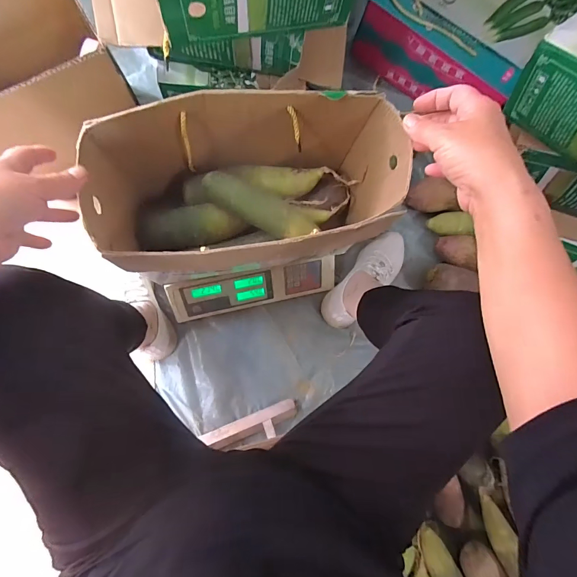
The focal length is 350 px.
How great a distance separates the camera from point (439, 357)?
37.8 centimetres

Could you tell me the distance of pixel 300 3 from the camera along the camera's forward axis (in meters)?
0.47

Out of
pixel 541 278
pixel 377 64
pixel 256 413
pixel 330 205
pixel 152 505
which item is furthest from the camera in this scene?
pixel 377 64

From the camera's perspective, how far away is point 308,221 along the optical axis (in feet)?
1.75

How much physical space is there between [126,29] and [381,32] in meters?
0.51

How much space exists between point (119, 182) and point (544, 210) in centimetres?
45.6

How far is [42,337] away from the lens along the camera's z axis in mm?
305

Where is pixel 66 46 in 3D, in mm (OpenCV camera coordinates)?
(-388, -420, 610)

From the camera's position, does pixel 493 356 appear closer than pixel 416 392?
Yes

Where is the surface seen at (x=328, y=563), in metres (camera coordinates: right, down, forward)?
(0.030, 0.210, 0.261)

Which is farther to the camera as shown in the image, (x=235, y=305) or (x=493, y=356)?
(x=235, y=305)

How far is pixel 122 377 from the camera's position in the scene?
37.2 centimetres

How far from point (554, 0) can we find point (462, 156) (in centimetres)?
57.3

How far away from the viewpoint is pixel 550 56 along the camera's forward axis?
504 mm

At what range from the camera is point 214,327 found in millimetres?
729

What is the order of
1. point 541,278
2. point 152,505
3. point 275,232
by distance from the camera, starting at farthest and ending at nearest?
point 275,232, point 152,505, point 541,278

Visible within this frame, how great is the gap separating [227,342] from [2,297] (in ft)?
1.58

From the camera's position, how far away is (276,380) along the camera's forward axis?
74.2 cm

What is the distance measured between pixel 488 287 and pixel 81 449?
0.40 metres

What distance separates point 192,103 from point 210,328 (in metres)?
0.44

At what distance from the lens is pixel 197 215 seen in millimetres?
533

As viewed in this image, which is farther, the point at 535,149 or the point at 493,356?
the point at 535,149

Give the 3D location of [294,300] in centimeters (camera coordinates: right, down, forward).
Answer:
(1.3, 2.7, 75.6)
